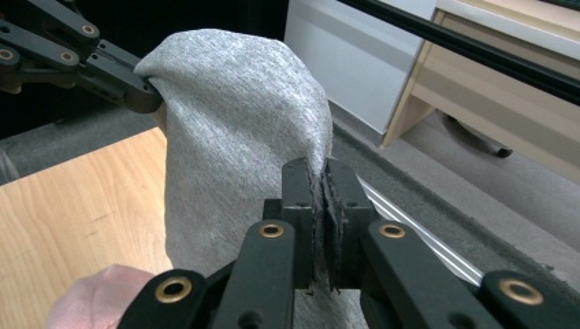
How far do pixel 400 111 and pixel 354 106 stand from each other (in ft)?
0.794

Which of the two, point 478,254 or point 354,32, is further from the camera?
point 354,32

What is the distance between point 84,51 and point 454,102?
1.295m

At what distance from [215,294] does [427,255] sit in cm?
4.5

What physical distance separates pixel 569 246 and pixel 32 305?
1.688 m

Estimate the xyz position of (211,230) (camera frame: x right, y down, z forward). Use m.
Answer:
(-0.039, 0.034, 0.150)

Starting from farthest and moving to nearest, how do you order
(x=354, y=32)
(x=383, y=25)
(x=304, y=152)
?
1. (x=354, y=32)
2. (x=383, y=25)
3. (x=304, y=152)

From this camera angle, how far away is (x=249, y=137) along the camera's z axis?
124mm

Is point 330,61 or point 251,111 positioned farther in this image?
point 330,61

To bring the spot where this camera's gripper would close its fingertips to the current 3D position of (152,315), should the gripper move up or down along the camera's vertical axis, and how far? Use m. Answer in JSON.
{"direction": "down", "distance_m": 0.018}

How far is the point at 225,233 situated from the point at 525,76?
84.3cm

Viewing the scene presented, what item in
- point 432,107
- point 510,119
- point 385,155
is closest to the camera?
point 510,119

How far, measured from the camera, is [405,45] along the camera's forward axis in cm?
119.0

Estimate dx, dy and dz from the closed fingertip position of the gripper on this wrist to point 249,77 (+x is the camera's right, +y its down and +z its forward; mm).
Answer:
(-24, -40, 4)

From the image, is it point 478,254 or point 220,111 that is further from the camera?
point 478,254

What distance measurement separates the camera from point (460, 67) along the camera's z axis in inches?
43.75

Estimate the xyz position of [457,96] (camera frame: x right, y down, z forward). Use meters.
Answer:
(0.662, -0.266, 1.163)

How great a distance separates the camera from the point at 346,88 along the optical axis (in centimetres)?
151.6

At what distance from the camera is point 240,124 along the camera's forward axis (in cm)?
12.5

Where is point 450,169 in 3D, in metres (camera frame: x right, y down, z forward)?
(0.791, 0.025, 1.451)

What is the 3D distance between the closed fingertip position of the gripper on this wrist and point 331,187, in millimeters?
21

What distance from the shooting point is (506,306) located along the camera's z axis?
0.164 feet

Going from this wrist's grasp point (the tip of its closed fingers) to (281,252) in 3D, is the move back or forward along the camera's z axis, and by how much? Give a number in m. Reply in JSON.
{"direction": "back", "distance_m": 0.051}

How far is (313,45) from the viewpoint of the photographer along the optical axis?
154.8 centimetres

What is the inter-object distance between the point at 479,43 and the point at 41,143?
5.563 feet

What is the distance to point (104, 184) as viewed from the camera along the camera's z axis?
48.3 centimetres

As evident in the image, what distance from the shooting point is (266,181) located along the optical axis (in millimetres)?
119
